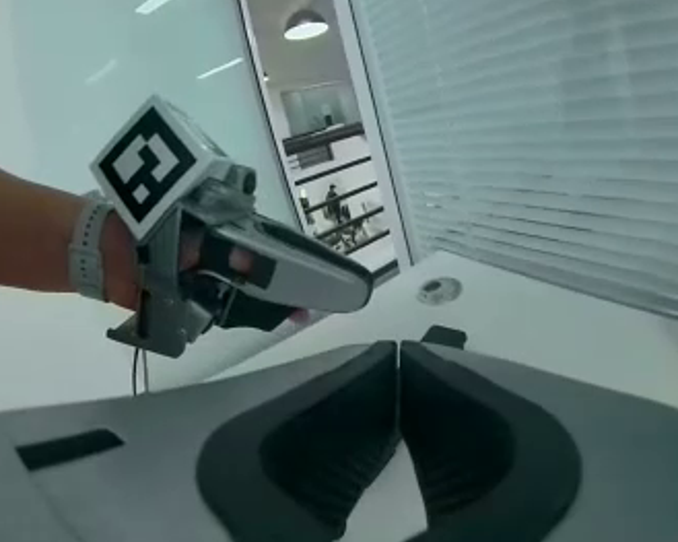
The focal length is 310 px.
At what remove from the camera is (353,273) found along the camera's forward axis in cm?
21.3

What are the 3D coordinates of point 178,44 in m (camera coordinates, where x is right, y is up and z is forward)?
(-0.713, 0.874, 1.019)

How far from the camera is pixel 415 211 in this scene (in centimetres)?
58.3

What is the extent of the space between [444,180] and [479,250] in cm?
13.1

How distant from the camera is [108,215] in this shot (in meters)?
0.197

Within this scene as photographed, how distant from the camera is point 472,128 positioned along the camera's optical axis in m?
0.372

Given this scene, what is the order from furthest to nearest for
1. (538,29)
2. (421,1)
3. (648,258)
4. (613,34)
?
(421,1)
(648,258)
(538,29)
(613,34)

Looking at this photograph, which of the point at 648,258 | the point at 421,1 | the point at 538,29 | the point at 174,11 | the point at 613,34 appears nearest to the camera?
the point at 613,34

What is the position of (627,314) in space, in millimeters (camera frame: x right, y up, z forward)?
(317, -71, 271)

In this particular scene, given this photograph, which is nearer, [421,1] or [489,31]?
[489,31]

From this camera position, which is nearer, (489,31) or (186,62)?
(489,31)

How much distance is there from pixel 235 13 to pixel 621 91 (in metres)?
1.461

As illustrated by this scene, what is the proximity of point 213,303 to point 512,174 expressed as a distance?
1.224 feet

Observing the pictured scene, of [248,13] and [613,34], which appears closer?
[613,34]

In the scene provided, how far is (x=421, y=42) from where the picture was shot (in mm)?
361

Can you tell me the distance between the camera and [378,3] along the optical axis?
383 millimetres

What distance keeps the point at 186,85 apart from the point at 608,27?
1.406m

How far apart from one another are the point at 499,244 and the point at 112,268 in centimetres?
46.6

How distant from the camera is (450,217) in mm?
505

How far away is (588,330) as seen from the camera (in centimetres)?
28.6

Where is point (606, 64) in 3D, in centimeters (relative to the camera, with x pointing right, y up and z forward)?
(25.7, 18.5, 18.5)

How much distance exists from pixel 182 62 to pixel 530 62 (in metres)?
1.339

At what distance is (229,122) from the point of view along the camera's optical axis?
1.224 m
